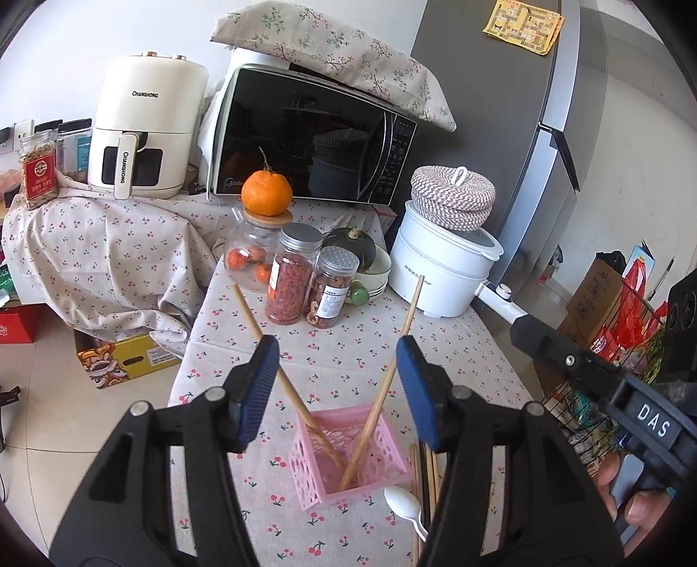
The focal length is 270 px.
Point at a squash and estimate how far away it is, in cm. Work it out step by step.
Position in the image: (352, 239)
Endpoints: (331, 231), (374, 260)
Size in pixels = sqrt((374 - 331)**2 + (260 - 231)**2) = 52 px
Physical size ~ 9.5 cm
Depth = focal length * physical size / size in pixels = 270 * 9.5 / 52 = 49.3 cm
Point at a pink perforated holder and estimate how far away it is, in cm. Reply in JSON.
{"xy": [383, 467], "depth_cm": 18.5}
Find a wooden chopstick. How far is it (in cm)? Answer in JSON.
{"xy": [359, 451], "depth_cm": 19.5}
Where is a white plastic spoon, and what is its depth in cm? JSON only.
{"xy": [397, 499], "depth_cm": 21.0}
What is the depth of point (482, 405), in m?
0.069
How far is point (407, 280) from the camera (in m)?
0.519
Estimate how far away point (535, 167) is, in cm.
49.0
